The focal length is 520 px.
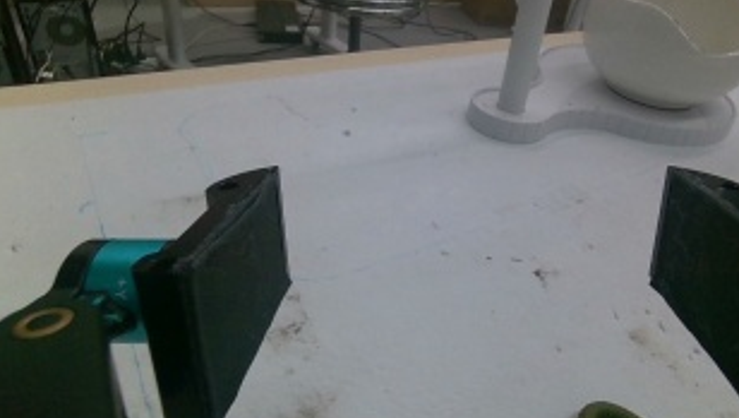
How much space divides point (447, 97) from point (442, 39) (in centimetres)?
215.2

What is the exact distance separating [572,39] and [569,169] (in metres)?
0.25

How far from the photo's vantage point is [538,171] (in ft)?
1.04

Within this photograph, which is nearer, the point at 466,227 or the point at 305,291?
the point at 305,291

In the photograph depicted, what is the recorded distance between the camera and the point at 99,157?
29.0 cm

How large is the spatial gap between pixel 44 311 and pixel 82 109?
30.1 centimetres

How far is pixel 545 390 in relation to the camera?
0.19 meters

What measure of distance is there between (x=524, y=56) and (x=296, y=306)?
0.731 ft

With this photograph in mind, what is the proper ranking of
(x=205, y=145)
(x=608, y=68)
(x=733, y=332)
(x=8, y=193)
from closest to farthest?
1. (x=733, y=332)
2. (x=8, y=193)
3. (x=205, y=145)
4. (x=608, y=68)

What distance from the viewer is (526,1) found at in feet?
1.02

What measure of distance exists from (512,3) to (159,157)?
2.74m

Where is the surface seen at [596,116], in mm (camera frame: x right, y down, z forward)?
(168, -68, 367)

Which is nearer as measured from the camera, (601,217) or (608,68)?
(601,217)

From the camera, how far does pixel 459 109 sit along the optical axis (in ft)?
1.24

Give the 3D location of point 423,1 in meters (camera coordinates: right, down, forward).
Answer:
(0.124, -0.471, 1.157)

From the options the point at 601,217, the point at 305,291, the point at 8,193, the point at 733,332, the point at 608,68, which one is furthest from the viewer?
the point at 608,68

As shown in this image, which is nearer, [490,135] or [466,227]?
[466,227]

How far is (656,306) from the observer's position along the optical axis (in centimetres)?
22.8

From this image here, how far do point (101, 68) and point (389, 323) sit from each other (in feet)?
5.20

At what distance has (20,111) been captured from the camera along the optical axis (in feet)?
1.06

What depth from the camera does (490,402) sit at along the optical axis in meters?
0.18

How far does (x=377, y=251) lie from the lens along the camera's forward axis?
0.25m

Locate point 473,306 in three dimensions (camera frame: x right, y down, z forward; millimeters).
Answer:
(45, 42, 222)
